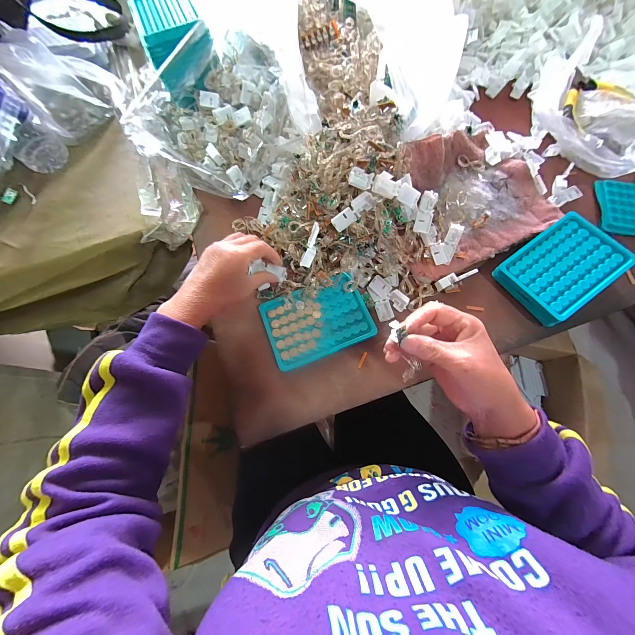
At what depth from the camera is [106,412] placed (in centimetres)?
24.4

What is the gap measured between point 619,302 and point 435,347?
0.332 metres

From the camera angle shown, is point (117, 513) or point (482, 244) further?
point (482, 244)

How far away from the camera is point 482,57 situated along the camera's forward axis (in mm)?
519

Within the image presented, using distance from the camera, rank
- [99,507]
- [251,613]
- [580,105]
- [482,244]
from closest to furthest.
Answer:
[251,613] → [99,507] → [482,244] → [580,105]

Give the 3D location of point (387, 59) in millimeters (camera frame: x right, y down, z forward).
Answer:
(90, -332, 357)

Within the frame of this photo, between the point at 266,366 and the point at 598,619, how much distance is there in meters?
0.313

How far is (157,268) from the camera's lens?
0.488 m

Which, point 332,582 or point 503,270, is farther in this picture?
point 503,270

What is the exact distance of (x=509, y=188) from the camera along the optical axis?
414 mm

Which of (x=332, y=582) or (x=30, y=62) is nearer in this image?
(x=332, y=582)

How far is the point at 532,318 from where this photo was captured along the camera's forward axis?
1.178 ft

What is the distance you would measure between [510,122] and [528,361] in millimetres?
830

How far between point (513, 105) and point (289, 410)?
643 mm

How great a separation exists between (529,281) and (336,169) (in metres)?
0.279

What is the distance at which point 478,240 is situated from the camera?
0.390 m

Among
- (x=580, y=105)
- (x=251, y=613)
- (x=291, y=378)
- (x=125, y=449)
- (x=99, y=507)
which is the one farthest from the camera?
(x=580, y=105)

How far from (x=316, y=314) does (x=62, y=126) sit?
1.652ft

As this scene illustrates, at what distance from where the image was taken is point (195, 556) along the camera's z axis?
0.502 metres

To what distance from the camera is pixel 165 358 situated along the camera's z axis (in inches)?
10.87

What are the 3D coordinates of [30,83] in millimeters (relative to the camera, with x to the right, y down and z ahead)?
(-435, -354, 421)

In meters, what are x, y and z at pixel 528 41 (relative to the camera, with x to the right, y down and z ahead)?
(0.375, -0.491, 0.495)

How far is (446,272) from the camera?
375 millimetres
